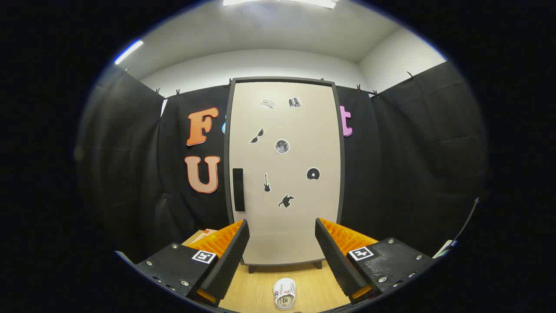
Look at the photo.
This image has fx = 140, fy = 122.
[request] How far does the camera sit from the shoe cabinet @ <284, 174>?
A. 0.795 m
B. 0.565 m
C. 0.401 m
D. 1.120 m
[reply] C
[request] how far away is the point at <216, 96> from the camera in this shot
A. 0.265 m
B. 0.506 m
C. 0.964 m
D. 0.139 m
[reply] C
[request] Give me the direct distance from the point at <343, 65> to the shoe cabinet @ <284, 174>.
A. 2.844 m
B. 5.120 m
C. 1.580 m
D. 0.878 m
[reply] C
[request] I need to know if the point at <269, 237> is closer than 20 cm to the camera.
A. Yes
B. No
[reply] B
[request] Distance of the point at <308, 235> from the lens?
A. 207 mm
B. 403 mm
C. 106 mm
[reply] B
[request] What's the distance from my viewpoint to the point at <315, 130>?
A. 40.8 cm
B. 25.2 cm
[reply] A
